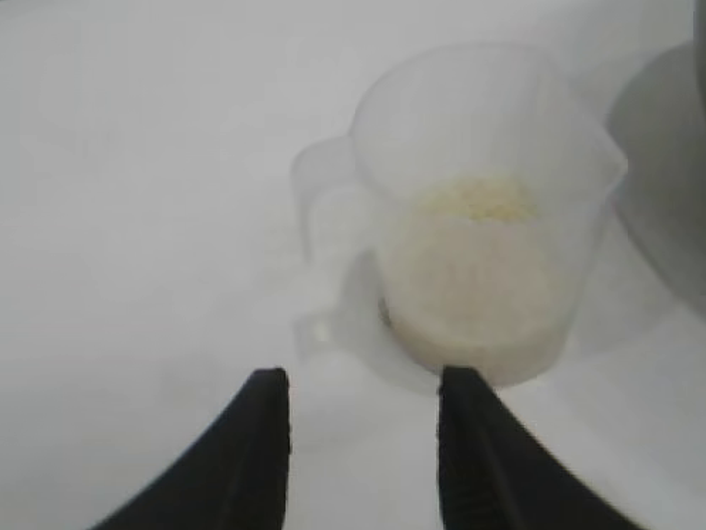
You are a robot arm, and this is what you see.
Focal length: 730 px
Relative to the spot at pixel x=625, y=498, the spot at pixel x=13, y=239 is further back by 3.2 in.
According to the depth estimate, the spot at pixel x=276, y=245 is 10.5 in from the camera.
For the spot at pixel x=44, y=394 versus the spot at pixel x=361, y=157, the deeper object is the spot at pixel x=44, y=394.
